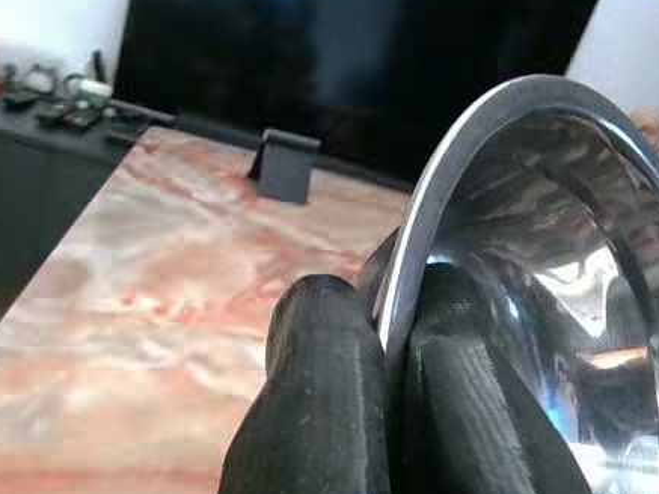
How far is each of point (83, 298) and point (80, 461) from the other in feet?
0.49

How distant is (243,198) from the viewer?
73.9 cm

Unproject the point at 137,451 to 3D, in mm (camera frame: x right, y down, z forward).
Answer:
(-87, 93, 273)

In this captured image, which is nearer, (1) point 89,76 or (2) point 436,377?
(2) point 436,377

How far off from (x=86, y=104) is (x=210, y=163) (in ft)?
2.68

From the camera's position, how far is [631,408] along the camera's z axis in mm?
178

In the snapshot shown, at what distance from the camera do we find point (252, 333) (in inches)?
16.39

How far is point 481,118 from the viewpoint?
10.4 centimetres

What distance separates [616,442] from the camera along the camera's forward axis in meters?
0.18

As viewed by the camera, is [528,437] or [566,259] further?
[566,259]

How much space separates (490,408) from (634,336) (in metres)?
0.14

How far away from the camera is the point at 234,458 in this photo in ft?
0.21

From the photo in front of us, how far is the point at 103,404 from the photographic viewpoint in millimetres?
295

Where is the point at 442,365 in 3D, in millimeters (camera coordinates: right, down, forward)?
(13, 14, 70)

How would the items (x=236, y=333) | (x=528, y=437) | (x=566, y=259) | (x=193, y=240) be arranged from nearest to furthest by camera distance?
(x=528, y=437)
(x=566, y=259)
(x=236, y=333)
(x=193, y=240)

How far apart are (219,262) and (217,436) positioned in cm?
23.1

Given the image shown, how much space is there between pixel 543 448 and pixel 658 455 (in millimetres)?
142

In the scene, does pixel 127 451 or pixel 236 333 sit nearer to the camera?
pixel 127 451

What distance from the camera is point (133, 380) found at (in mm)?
322

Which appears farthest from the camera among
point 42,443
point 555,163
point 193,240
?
point 193,240

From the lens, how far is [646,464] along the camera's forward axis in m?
0.17

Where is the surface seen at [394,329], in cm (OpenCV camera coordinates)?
(0.9, 1.1, 8.2)
